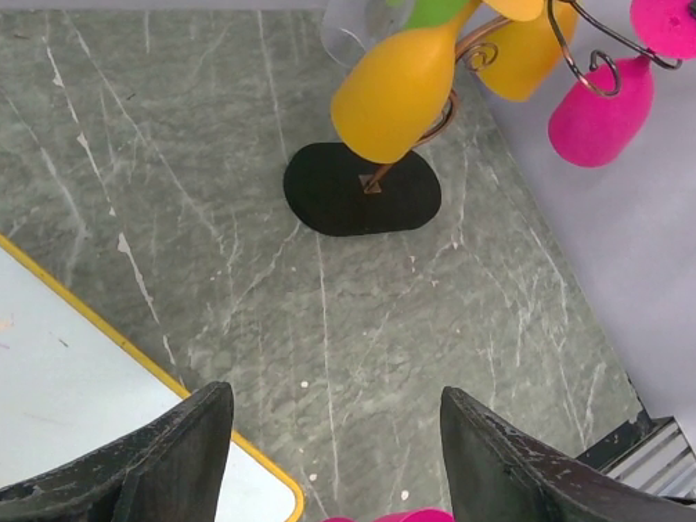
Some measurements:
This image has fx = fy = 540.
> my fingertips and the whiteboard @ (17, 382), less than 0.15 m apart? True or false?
False
